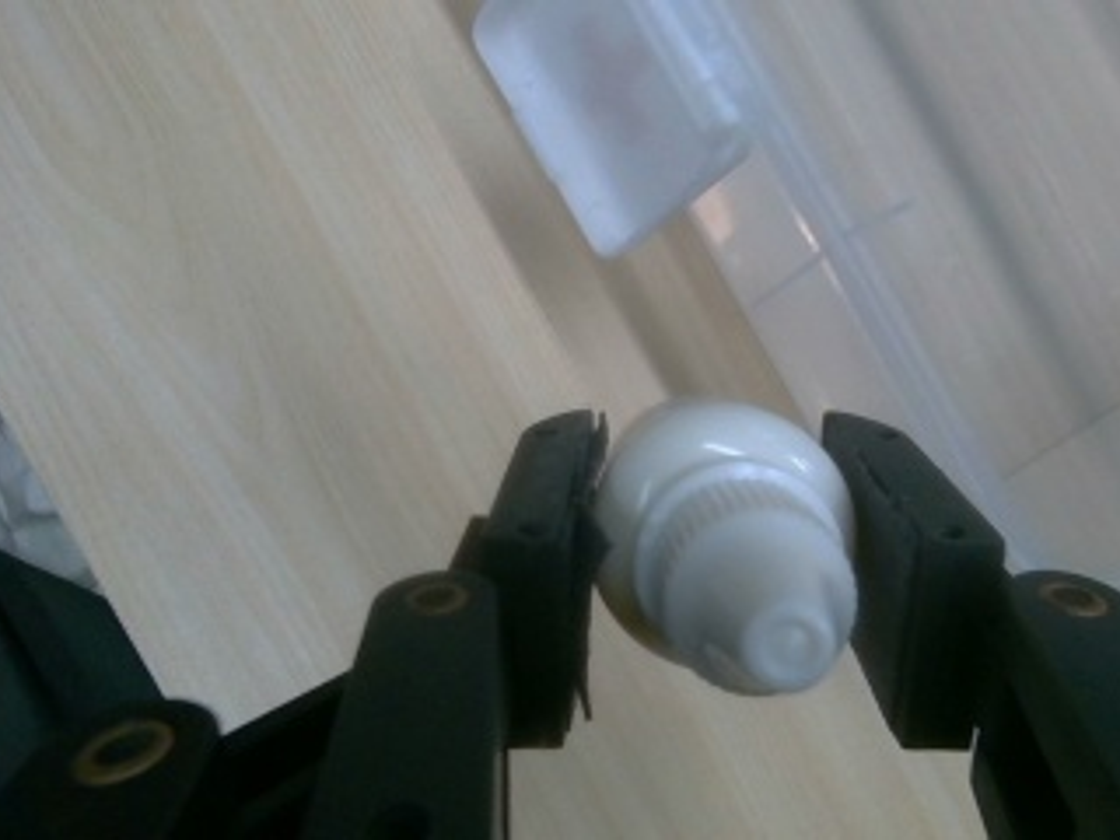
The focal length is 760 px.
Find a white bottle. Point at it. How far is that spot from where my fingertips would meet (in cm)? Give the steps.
Where the fingertips would meet: at (696, 464), depth ≈ 11.2 cm
White bottle: at (722, 533), depth ≈ 7.4 cm
Forward = object depth − fingertip depth = 7.4 − 11.2 = -3.8 cm
Right of the fingertips ≈ 0.0 cm
Down from the fingertips ≈ 0.5 cm
Straight-line distance = √(forward² + right² + down²) = √((-3.8)² + 0.0² + 0.5²) = 3.8 cm
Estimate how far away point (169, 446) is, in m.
0.231
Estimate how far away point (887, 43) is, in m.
0.254
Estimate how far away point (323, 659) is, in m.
0.234
